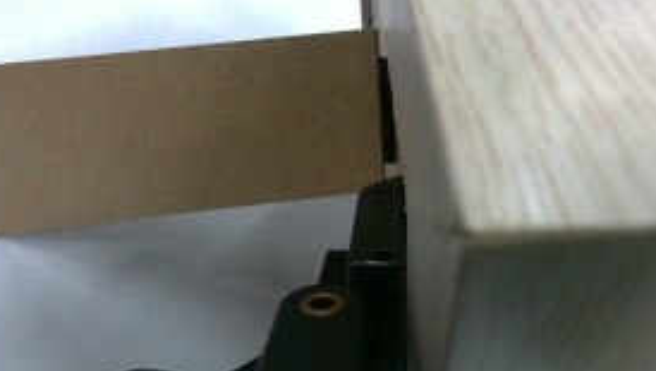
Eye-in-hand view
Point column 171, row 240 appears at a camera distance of 236 millimetres.
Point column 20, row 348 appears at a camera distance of 188 millimetres.
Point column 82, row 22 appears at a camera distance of 318 millimetres.
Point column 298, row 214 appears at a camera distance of 268 millimetres.
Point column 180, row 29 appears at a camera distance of 345 millimetres.
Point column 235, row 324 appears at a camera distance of 217 millimetres.
